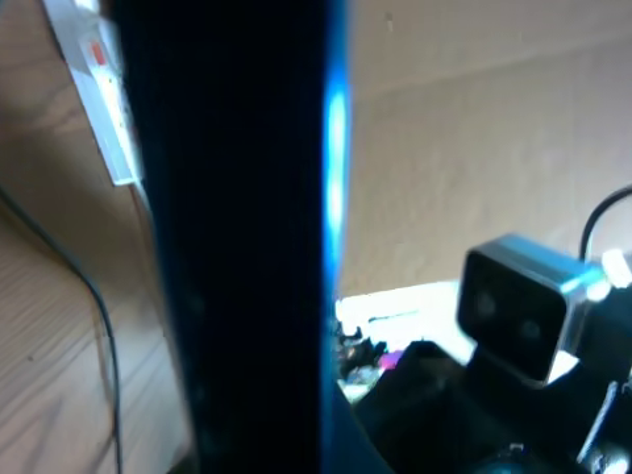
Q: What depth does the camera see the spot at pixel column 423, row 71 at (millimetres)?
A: 791 millimetres
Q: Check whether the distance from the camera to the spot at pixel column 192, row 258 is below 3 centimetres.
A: no
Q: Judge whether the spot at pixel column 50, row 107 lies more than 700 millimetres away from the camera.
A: no
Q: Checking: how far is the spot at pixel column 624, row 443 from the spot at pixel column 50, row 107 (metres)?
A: 0.445 metres
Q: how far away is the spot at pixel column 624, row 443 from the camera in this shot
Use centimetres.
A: 19.1 centimetres
